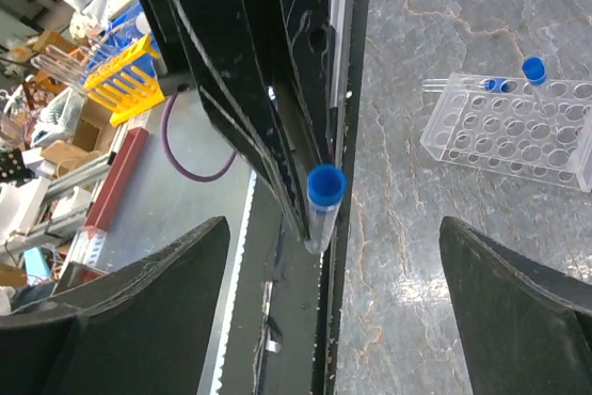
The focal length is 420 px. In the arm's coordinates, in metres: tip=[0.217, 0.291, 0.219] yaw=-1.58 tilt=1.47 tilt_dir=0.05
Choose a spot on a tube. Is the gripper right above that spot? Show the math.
Tube: pixel (323, 201)
Going straight down, the gripper lands at: (492, 335)
Gap right in the image ~ 0.002 m
Gap up in the image ~ 0.005 m
Image right, in the arm's axes = (cos(yaw), sin(yaw)) = (cos(-1.58), sin(-1.58)) = (-0.009, -1.000)
Image up, in the arm's axes = (-sin(yaw), cos(yaw)) = (1.000, -0.009)
Move = gap right * image right + gap up * image up = 0.002 * (-0.009, -1.000) + 0.005 * (1.000, -0.009) = (0.005, -0.002) m
Goal = tip + move = (0.217, 0.291) + (0.005, -0.002) = (0.222, 0.289) m
Distance to move = sqrt(0.005**2 + (-0.002)**2) = 0.005 m
Lined up (within 0.02 m)? 0.005 < 0.02, so yes
